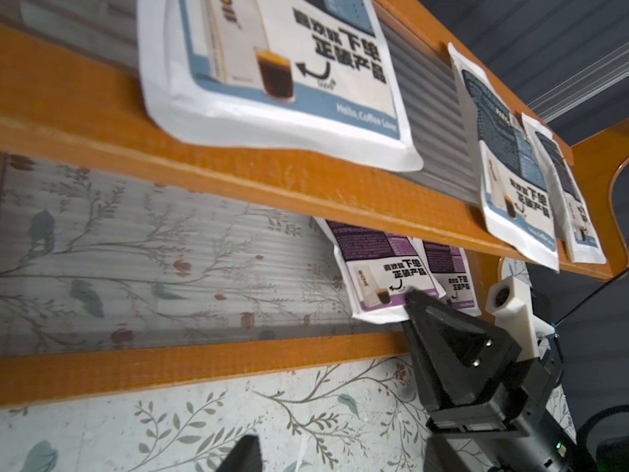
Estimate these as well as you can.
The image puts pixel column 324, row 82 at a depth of 11.1 cm.
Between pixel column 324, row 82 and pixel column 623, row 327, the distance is 69.4 cm.
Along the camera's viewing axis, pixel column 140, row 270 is 21.8 cm out.
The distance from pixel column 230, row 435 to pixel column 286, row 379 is 5.3 cm.
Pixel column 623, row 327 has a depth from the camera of 52.8 cm.
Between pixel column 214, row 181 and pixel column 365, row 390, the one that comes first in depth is pixel column 214, row 181.
